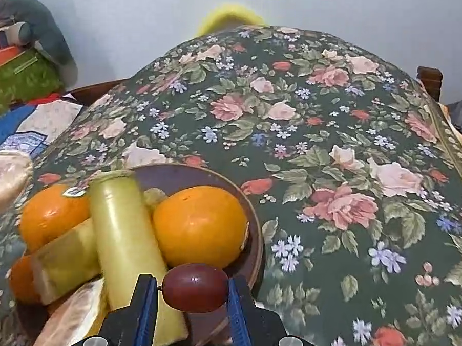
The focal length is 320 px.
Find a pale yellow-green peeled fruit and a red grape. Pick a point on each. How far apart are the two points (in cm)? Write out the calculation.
Pale yellow-green peeled fruit: at (128, 244), depth ≈ 16.8 cm
Red grape: at (195, 287), depth ≈ 11.4 cm
Gap in the image plane ≈ 3.6 cm
Depth gap = 16.8 − 11.4 = 5.4 cm
Total distance = √(gap in the image plane² + depth gap²) = √(3.6² + 5.4²) = 6.5 cm
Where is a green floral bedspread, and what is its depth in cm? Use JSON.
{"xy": [351, 156], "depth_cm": 27.6}
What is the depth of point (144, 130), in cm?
40.2
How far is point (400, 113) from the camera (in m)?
0.332
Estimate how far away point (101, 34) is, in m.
1.387
